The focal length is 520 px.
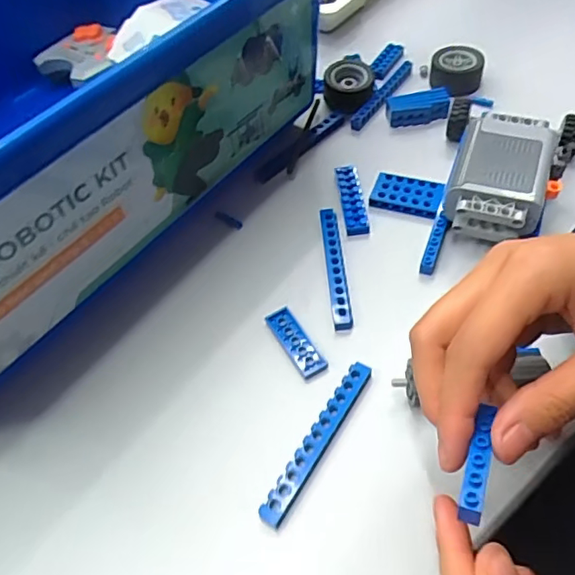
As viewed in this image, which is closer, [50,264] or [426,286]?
[50,264]

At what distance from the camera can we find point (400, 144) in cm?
41.0

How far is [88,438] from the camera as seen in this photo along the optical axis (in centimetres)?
29.3

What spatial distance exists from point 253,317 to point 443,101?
23.6 centimetres

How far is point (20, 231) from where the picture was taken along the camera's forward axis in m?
0.250

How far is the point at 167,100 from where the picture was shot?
286 mm

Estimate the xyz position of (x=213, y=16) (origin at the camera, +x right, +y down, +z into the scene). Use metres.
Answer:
(-0.037, -0.133, 0.255)

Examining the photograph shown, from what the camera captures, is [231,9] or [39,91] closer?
[231,9]

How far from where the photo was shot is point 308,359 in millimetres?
297

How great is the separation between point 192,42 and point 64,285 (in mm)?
147

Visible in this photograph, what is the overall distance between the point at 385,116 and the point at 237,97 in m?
0.147

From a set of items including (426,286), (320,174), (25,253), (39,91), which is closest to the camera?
(25,253)

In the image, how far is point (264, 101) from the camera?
0.360m

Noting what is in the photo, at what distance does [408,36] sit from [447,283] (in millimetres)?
399

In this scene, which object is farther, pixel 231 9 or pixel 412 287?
pixel 412 287

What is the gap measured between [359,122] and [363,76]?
0.135 ft

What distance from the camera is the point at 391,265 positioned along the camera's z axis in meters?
0.338

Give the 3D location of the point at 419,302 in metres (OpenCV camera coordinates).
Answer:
(0.081, 0.009, 0.316)

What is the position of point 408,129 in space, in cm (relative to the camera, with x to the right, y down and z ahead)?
(9.7, -12.7, 41.7)

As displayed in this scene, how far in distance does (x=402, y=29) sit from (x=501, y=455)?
0.532 m

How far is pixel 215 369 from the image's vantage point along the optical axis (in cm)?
31.2

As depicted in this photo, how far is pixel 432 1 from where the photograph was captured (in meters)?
0.594

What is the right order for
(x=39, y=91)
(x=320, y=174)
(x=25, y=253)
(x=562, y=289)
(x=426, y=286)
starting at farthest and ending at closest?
(x=39, y=91), (x=320, y=174), (x=426, y=286), (x=25, y=253), (x=562, y=289)
